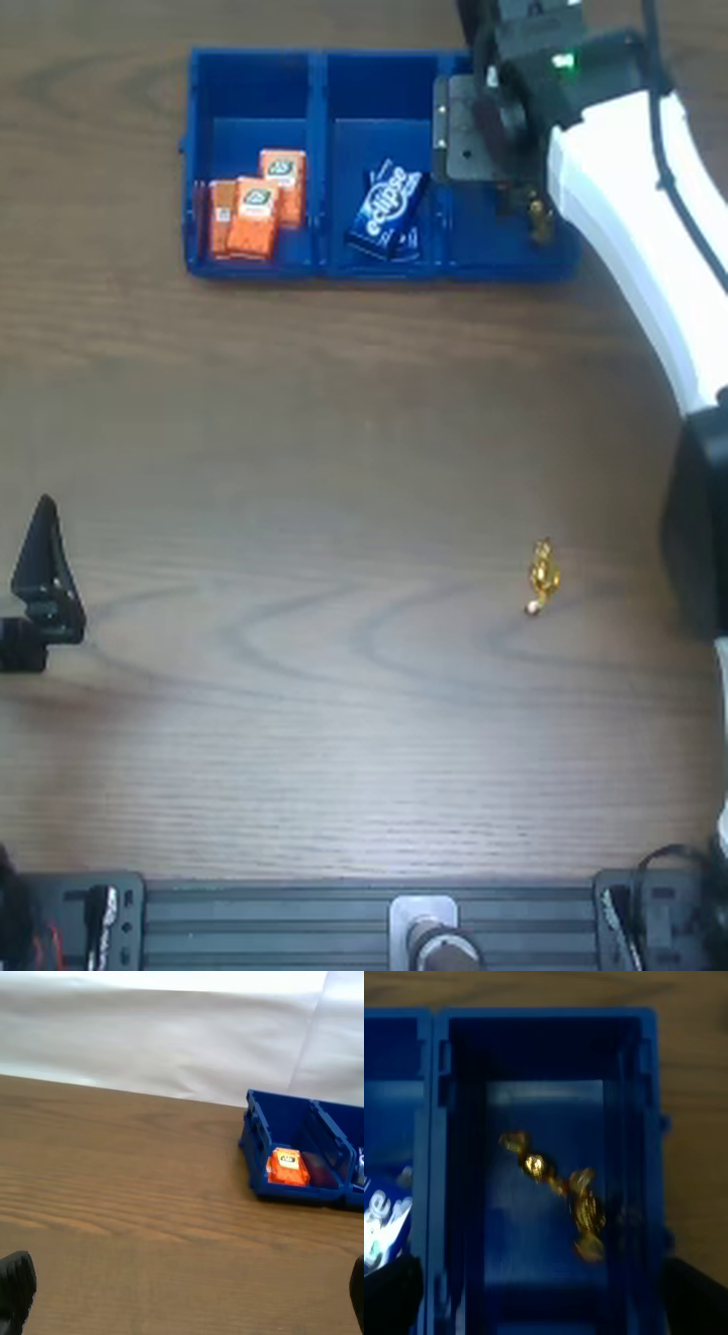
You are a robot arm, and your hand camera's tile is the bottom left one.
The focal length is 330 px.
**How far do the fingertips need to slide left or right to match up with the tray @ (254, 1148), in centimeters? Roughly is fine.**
Right 8cm.

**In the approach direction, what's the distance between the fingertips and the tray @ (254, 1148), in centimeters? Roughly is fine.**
About 33cm.

